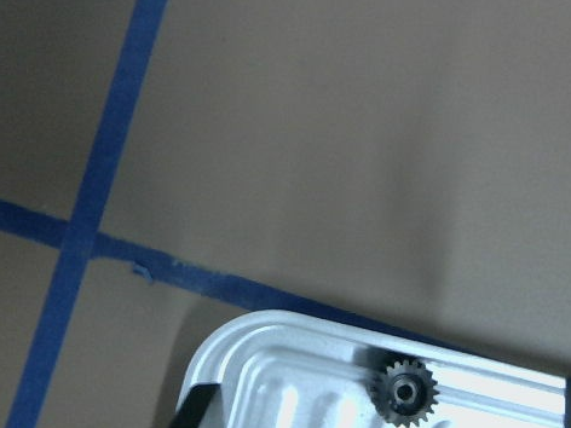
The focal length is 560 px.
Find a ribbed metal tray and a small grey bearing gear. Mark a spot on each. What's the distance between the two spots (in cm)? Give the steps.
Ribbed metal tray: pixel (299, 420), depth ≈ 19.2 cm
Small grey bearing gear: pixel (403, 391), depth ≈ 18.8 cm
Gap in the image plane ≈ 3.7 cm
Depth gap = 19.2 - 18.8 = 0.4 cm
Straight-line distance = sqrt(gap in the image plane^2 + depth gap^2) = sqrt(3.7^2 + 0.4^2) = 3.7 cm
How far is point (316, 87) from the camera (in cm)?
19.1
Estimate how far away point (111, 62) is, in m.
0.19
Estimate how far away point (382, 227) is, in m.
0.19
